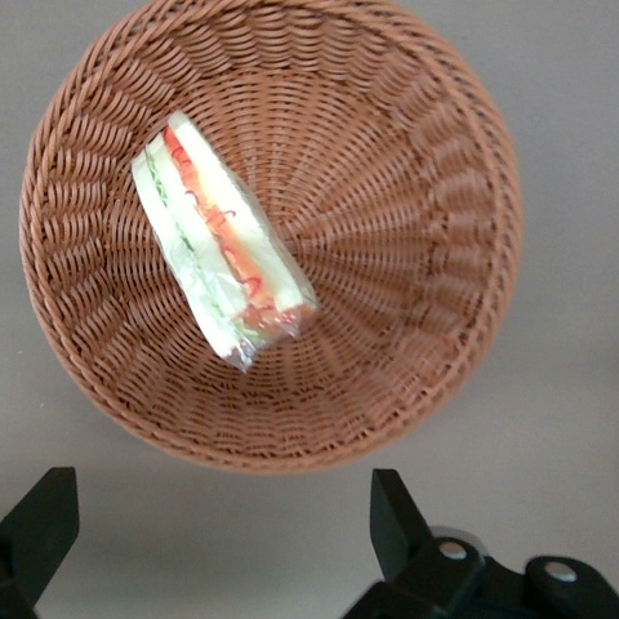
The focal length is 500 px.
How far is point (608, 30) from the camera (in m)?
0.31
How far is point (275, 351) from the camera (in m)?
0.35
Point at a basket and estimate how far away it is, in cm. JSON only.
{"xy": [417, 195], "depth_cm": 32.5}
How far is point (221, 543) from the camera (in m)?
0.41
